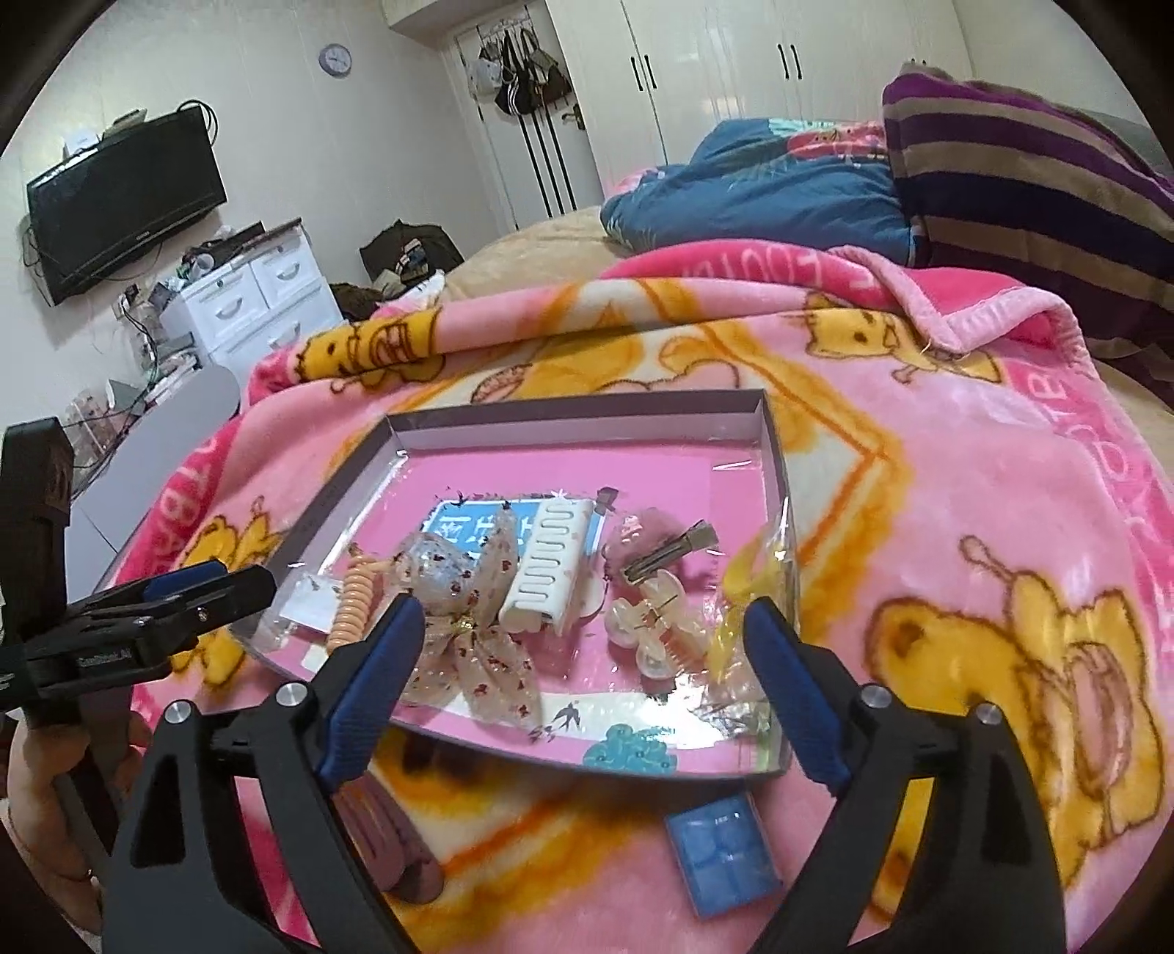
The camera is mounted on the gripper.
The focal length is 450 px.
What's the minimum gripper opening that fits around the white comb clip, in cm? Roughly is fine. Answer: roughly 3 centimeters
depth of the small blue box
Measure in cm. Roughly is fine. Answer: roughly 10 centimeters
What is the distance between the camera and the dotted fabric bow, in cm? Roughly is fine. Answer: roughly 20 centimeters
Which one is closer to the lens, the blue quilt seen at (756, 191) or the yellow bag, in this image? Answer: the yellow bag
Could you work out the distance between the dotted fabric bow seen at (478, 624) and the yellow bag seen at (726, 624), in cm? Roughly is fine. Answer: roughly 11 centimeters
